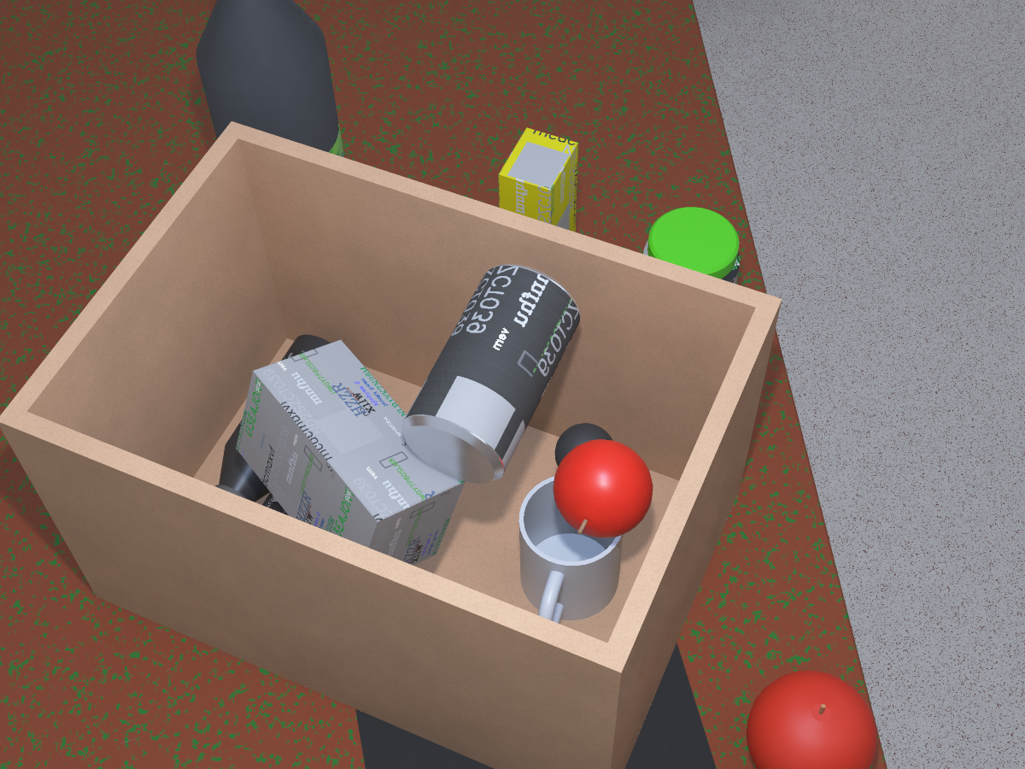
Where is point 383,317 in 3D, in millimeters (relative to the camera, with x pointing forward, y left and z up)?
(1017, 93, 48)

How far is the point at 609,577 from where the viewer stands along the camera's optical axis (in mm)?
929

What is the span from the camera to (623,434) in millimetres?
1003

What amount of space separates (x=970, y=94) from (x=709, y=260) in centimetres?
168.6

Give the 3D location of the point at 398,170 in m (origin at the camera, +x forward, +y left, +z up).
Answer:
(1.208, 0.098, 0.184)

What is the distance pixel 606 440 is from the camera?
868 millimetres

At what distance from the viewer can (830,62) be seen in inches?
98.36

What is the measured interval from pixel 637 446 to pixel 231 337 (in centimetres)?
30.1

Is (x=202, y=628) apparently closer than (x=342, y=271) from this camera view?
Yes

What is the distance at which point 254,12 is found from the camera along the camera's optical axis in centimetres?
90.8

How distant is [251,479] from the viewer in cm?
98.1

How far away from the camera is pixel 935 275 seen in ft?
7.265

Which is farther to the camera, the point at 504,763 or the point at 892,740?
the point at 892,740

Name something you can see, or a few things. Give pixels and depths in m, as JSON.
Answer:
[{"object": "box", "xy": [343, 454], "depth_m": 0.836}]

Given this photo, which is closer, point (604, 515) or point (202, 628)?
point (604, 515)

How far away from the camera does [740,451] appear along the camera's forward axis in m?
0.923

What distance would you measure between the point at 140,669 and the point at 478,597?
0.330 meters

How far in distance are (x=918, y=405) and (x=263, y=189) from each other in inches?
53.75
